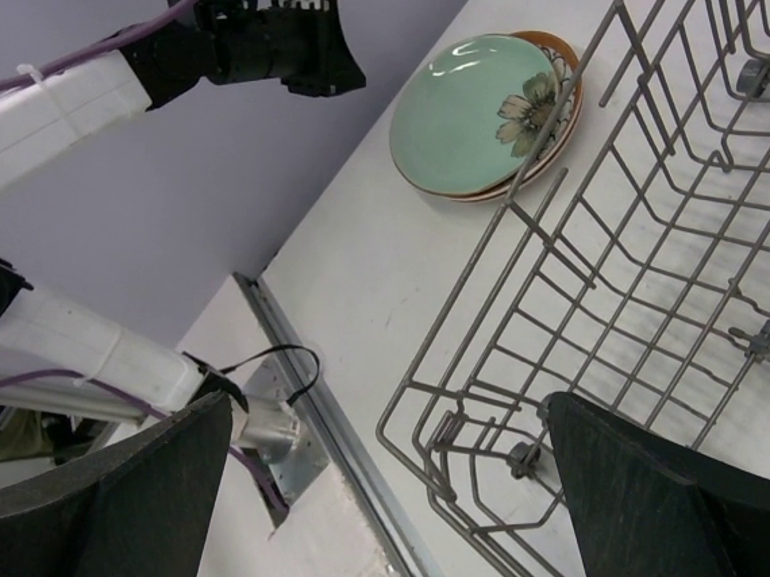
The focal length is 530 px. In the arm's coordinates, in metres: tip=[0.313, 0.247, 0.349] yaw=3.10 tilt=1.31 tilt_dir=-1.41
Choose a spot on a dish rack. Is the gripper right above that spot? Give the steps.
Dish rack: at (640, 302)
Where the gripper would land: (663, 491)
Error right in the picture: about 0.014 m (as if seen from straight overhead; perspective puts the point's pixel left of the landing spot)
Error up in the picture: about 0.156 m
Picture right, in the arm's axes = (cos(yaw), sin(yaw)) = (cos(3.10), sin(3.10)) = (-0.999, 0.042)
Picture up, in the arm's axes = (-sin(yaw), cos(yaw)) = (-0.042, -0.999)
Move = error right * picture right + error up * picture up = 0.014 * (-0.999, 0.042) + 0.156 * (-0.042, -0.999) = (-0.021, -0.155) m
Goal = tip + move = (0.313, 0.247) + (-0.021, -0.155) = (0.292, 0.092) m
Length of the move = sqrt((-0.021)^2 + (-0.155)^2) = 0.156 m
Lined up (within 0.02 m)? 0.156 >= 0.02, so no
